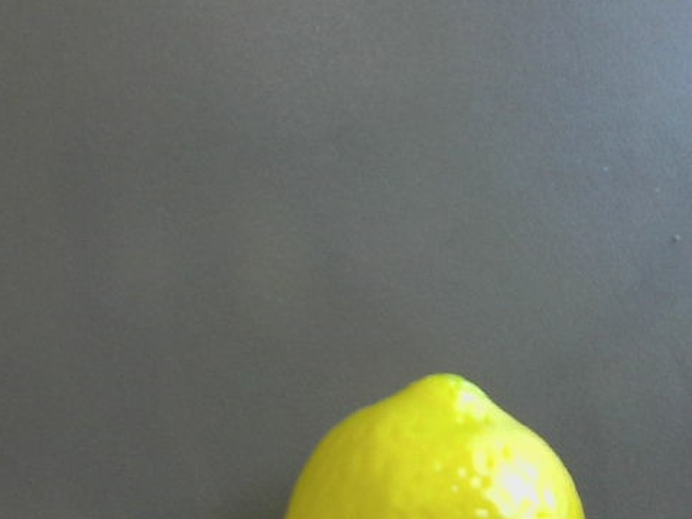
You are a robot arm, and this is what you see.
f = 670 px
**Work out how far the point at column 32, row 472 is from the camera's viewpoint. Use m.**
0.176 meters

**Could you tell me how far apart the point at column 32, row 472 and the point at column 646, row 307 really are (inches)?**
6.7 inches

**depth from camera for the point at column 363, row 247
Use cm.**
18.6 centimeters

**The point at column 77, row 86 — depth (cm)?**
19.7 centimeters

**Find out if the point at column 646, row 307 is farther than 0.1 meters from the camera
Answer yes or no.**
yes

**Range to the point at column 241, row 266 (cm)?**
18.6 centimeters

